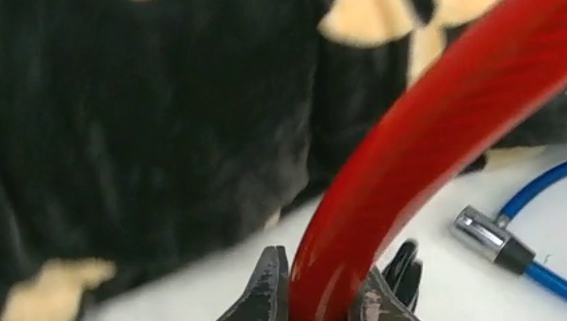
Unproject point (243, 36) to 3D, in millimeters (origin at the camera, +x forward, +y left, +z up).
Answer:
(344, 22, 72)

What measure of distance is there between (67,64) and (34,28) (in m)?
0.024

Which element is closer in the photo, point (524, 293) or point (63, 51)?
point (63, 51)

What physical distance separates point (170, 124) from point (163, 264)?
94 mm

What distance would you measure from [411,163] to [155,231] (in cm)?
29.4

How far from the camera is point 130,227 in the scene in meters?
0.346

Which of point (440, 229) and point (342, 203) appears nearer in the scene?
point (342, 203)

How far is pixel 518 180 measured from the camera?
1.522 ft

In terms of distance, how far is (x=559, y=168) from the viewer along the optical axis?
0.462m

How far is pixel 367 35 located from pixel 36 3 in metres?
0.191

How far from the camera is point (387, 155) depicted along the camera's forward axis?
0.082 m

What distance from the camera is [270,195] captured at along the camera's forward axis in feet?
1.278

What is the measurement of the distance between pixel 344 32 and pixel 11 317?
25.6 centimetres

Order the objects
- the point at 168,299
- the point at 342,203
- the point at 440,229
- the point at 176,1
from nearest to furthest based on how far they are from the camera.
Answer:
1. the point at 342,203
2. the point at 176,1
3. the point at 168,299
4. the point at 440,229

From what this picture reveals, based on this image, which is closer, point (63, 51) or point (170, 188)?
point (63, 51)

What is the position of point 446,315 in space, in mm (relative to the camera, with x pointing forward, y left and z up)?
(387, -113, -107)

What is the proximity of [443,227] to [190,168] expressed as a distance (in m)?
0.203

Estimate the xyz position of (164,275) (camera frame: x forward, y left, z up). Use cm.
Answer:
(41.3, 8.3, -8.1)

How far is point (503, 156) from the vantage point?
461 mm

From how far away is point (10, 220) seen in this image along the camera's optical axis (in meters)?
0.309

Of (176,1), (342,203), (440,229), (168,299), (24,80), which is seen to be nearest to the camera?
(342,203)

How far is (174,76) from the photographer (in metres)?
0.333

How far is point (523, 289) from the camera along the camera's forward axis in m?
0.397
